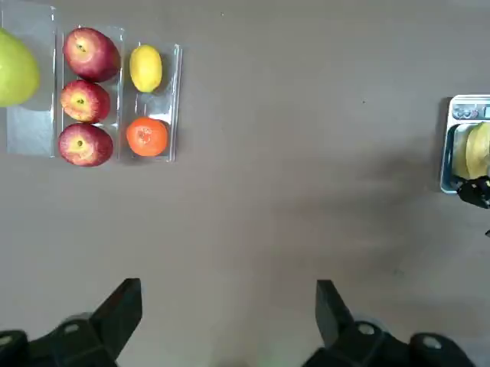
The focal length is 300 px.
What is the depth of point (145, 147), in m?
0.56
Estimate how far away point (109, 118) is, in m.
0.55
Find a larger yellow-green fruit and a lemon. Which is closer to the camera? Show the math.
Larger yellow-green fruit: at (19, 69), depth ≈ 41.1 cm
Lemon: at (145, 61), depth ≈ 52.5 cm
Compare the depths: 41.1 < 52.5
Closer to the camera: larger yellow-green fruit
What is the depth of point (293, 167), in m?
0.64
